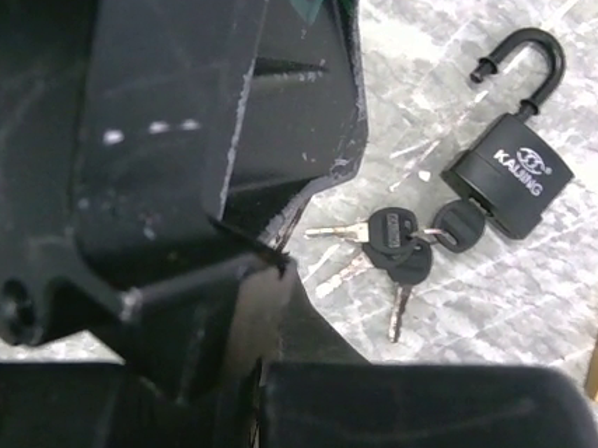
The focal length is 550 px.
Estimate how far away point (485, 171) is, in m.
0.299
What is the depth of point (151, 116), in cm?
4.3
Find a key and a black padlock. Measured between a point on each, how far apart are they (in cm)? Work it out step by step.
Key: at (461, 217), depth: about 30.7 cm
Black padlock: at (510, 171), depth: about 29.9 cm
Gap across the image: about 3.5 cm
Depth gap = 30.7 - 29.9 = 0.8 cm
Straight-line distance = sqrt(gap across the image^2 + depth gap^2) = sqrt(3.5^2 + 0.8^2) = 3.6 cm
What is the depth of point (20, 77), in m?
0.036
